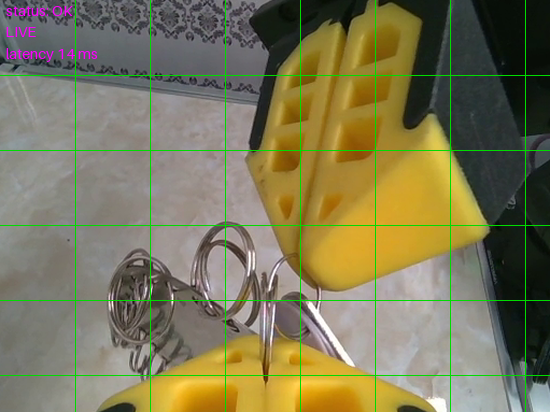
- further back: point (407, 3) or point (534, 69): point (534, 69)
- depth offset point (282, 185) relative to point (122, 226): -14.2 inches
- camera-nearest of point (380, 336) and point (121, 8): point (380, 336)
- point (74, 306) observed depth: 15.7 inches
